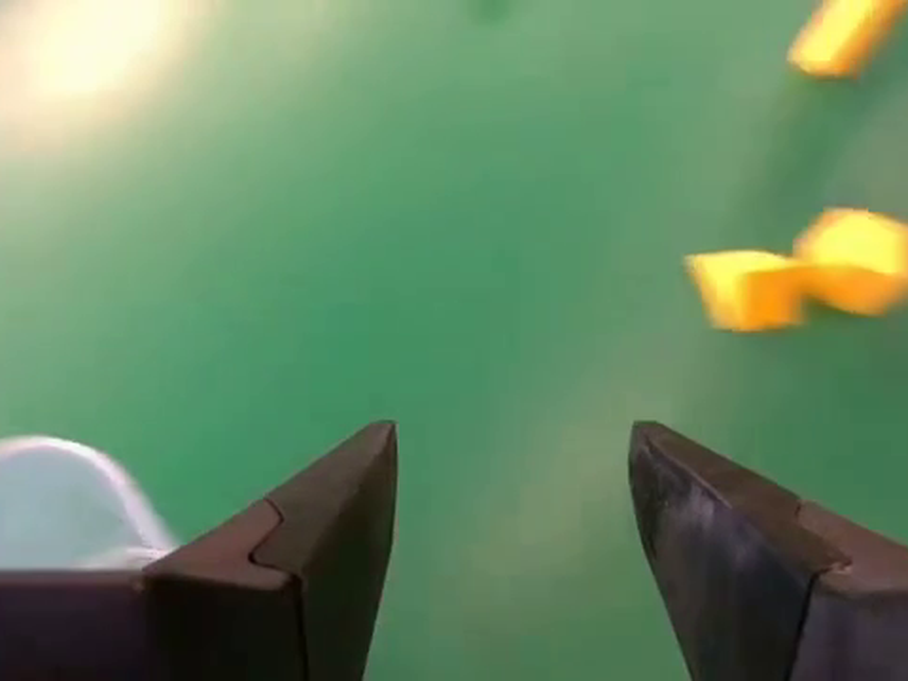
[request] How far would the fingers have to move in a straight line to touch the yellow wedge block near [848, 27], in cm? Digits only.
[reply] 36.3
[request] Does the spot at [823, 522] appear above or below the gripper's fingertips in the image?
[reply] below
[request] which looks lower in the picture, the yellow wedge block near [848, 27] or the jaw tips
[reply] the jaw tips
